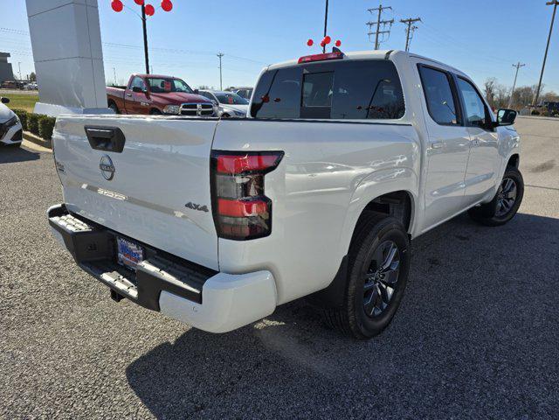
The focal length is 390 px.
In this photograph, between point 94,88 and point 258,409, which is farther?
point 94,88

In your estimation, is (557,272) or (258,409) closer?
(258,409)

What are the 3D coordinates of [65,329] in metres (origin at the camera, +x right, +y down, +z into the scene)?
(-1.50, 0.84, 2.74)

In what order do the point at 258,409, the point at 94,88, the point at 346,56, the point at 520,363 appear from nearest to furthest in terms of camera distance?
the point at 258,409 → the point at 520,363 → the point at 346,56 → the point at 94,88

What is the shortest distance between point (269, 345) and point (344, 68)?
2296mm

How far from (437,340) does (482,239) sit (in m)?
2.63

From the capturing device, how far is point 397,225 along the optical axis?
107 inches

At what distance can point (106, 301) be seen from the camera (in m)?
3.11

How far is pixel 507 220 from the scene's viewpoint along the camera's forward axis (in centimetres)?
545

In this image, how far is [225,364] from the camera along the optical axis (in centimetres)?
243

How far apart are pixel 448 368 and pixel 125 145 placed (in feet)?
7.65

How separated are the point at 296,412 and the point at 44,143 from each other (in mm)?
11749

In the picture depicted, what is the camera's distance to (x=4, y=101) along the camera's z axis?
11133mm

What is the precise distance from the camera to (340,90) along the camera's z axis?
132 inches

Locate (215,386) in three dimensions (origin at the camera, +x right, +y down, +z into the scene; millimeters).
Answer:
(-368, 1009, 2240)

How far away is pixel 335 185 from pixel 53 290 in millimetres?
2600

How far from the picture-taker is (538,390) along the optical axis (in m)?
2.25

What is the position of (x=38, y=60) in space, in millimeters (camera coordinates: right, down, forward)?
(-8088, -5005, 13133)

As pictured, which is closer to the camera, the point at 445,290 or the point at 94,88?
the point at 445,290

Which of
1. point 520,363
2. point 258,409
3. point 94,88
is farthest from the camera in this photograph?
point 94,88

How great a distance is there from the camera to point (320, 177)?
2.01m

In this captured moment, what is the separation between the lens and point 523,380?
234 centimetres

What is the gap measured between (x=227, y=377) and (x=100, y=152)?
1532 mm
